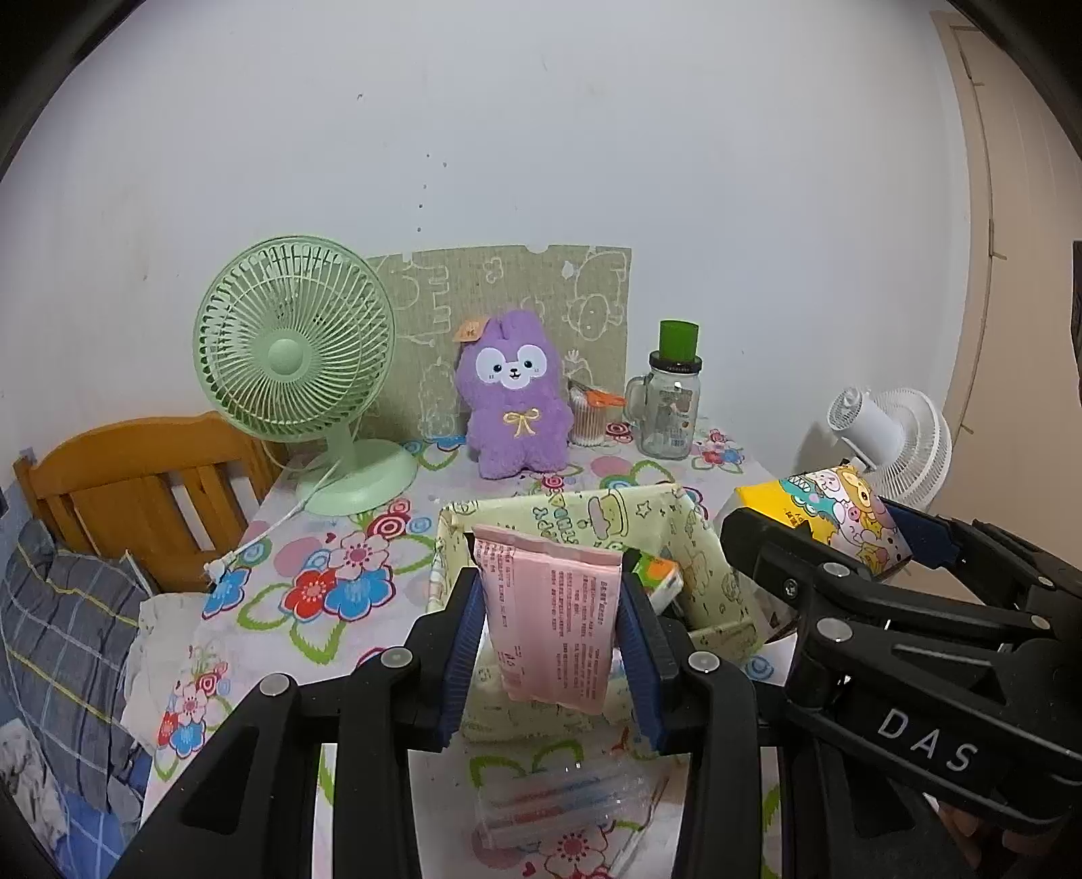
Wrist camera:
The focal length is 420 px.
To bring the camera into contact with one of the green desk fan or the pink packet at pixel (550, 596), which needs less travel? The pink packet.
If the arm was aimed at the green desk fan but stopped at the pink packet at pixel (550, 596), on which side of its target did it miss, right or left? Right.
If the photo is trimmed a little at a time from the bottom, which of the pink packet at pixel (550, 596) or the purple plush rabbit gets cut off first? The pink packet.
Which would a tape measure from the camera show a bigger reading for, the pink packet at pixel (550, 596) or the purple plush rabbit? The purple plush rabbit.
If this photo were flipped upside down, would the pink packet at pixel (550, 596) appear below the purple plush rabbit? No.
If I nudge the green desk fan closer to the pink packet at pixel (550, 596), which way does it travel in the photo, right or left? Right.
